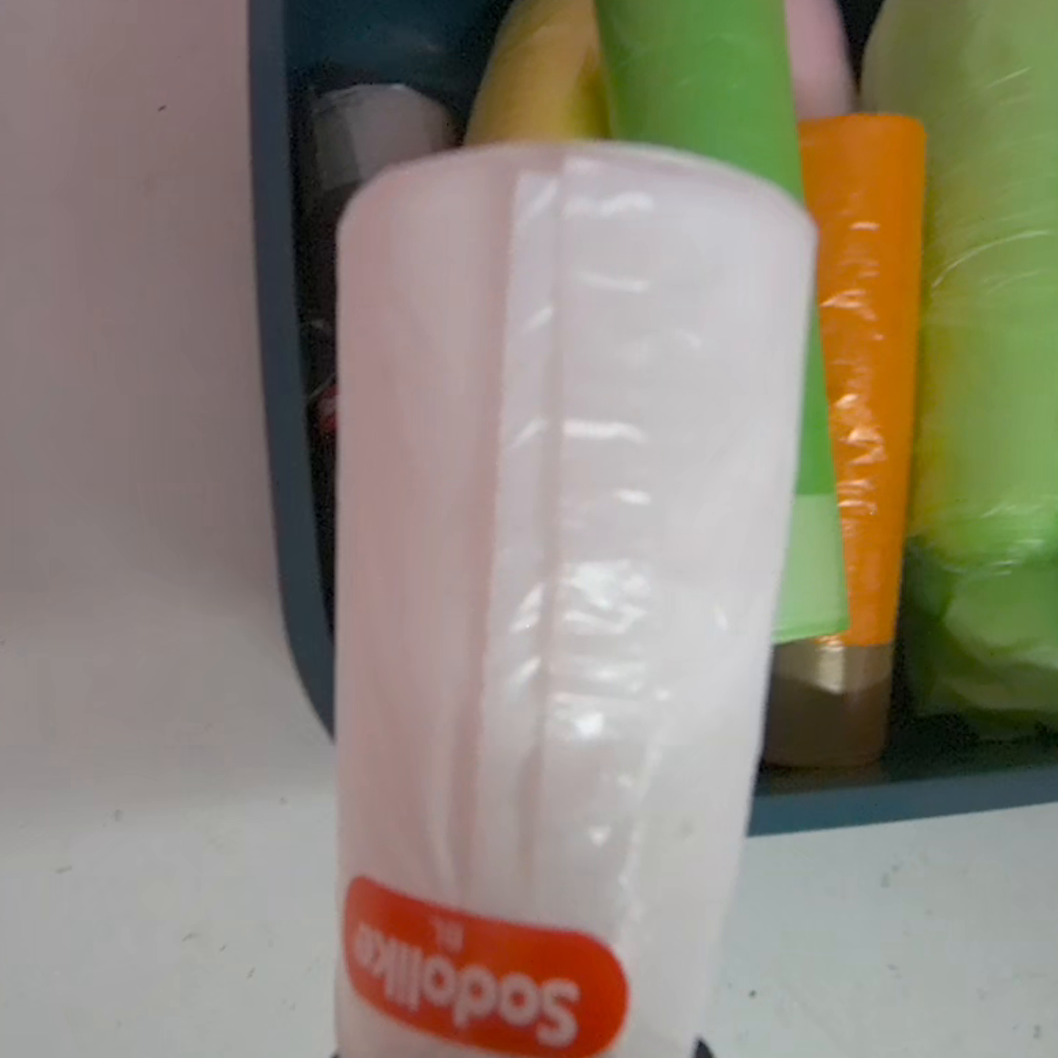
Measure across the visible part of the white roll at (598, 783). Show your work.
Real size ≈ 3.5 cm
Opposite edges: (341, 782), (752, 785)
Apparent size = √((752 - 341)² + (785 - 782)²) = 411 px
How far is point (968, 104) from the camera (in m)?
0.23
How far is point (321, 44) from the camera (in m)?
0.26
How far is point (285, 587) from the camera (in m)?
0.18
